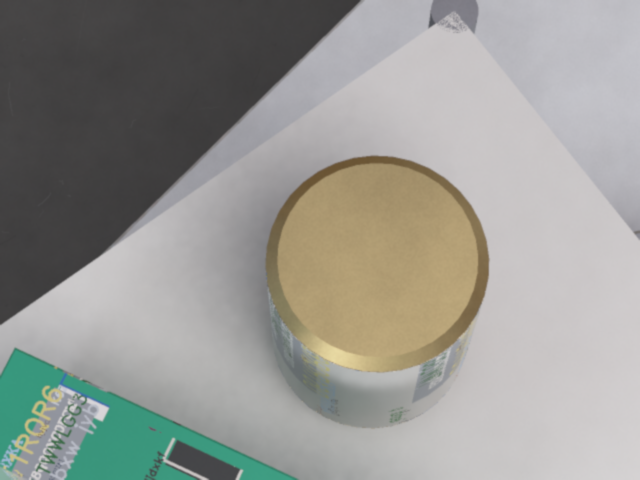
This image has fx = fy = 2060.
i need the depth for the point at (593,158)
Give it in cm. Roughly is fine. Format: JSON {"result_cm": 121}
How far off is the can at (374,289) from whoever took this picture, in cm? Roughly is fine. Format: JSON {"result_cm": 67}
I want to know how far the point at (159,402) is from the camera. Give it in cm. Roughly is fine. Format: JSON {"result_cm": 78}
